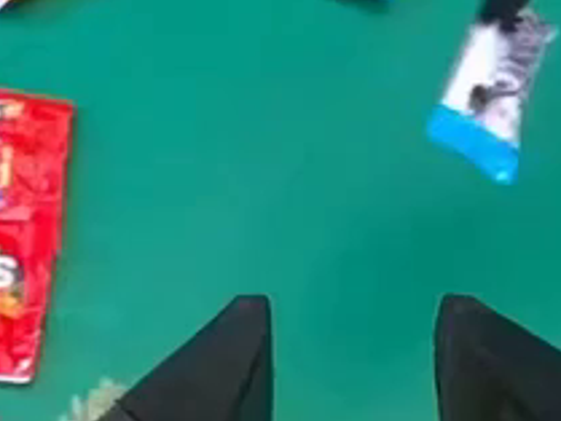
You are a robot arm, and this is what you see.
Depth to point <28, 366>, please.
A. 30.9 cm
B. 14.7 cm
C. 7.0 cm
A
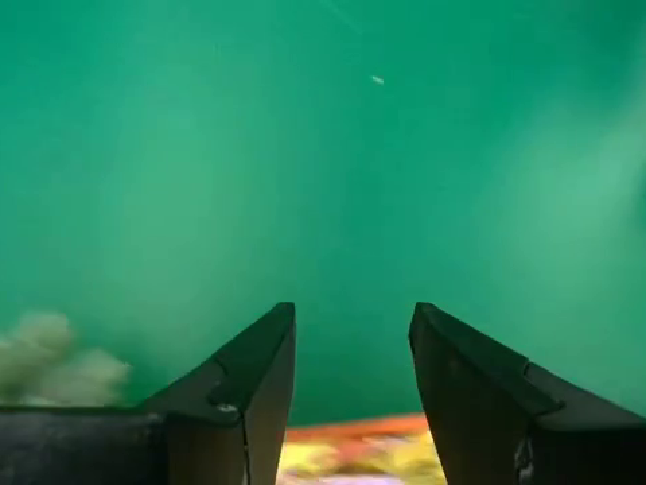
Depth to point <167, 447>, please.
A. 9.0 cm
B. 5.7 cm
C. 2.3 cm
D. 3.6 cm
D
